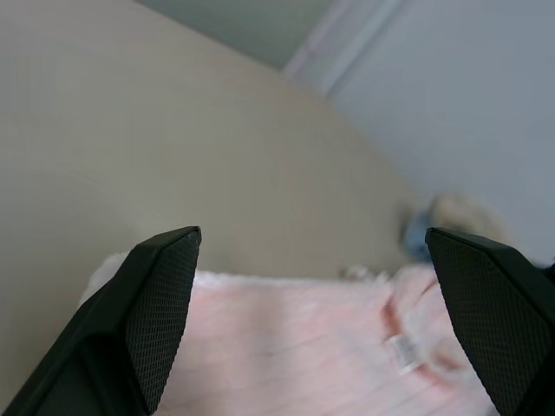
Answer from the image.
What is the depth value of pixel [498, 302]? It's about 6.9 centimetres away.
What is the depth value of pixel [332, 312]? It's about 23.5 centimetres away.
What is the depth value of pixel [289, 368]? It's about 18.1 centimetres away.
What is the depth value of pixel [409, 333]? It's about 27.4 centimetres away.
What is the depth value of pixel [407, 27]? It's about 79.8 centimetres away.
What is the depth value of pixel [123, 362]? It's about 5.8 centimetres away.
